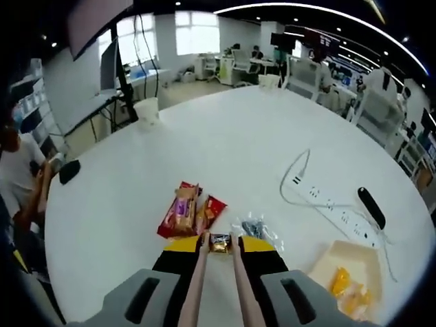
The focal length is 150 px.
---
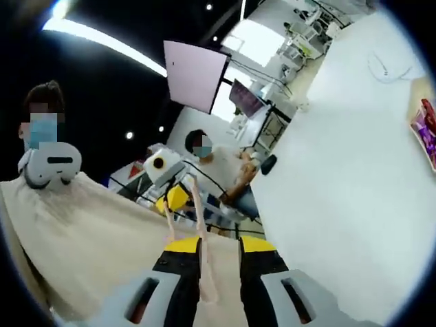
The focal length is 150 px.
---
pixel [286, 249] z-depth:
28 cm
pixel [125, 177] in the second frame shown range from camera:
278 cm
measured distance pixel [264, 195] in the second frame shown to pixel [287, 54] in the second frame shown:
467 cm
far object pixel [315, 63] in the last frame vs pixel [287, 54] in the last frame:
Pixel [287, 54] in the last frame
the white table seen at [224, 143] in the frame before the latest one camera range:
33 cm
